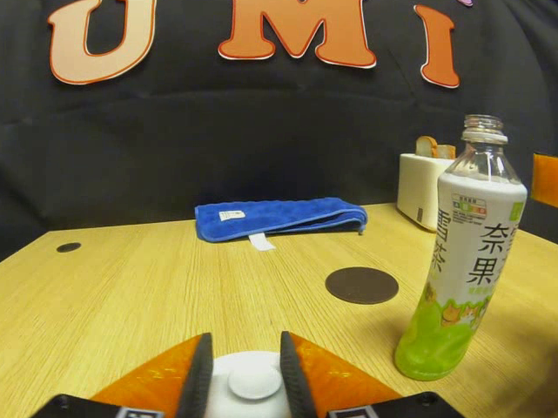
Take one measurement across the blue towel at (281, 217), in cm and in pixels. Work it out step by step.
Actual size ≈ 34.3 cm
Opposite edges: (196, 224), (364, 212)
Size in pixels = sqrt((364 - 196)^2 + (224 - 212)^2) = 168 px
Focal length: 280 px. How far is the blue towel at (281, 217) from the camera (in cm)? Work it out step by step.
Distance = focal length * actual size / size in pixels = 280 * 34.3 / 168 = 57.2 cm
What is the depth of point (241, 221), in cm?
55.0
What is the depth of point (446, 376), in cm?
15.3
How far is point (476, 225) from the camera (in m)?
0.112
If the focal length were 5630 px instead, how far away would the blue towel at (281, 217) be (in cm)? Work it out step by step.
Distance = focal length * actual size / size in pixels = 5630 * 34.3 / 168 = 1149.5 cm
